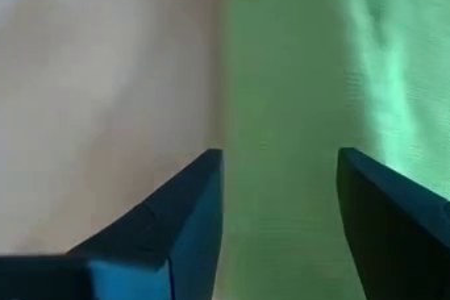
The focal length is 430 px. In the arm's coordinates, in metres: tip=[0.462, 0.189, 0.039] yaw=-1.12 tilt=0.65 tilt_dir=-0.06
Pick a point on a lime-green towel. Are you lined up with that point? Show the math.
Lime-green towel: pixel (420, 19)
Going straight down, the gripper lands at: (229, 170)
Offset right in the image ≈ 0.088 m
Offset up in the image ≈ 0.069 m
Image right, in the arm's axes = (cos(yaw), sin(yaw)) = (cos(-1.12), sin(-1.12)) = (0.436, -0.900)
Image up, in the arm's axes = (-sin(yaw), cos(yaw)) = (0.900, 0.436)
Move = offset right * image right + offset up * image up = 0.088 * (0.436, -0.900) + 0.069 * (0.900, 0.436) = (0.100, -0.049) m
New position = tip + move = (0.462, 0.189) + (0.100, -0.049) = (0.562, 0.140) m
Length of the move = sqrt(0.100^2 + (-0.049)^2) = 0.111 m
Lined up (within 0.02 m)? 0.111 >= 0.02, so no
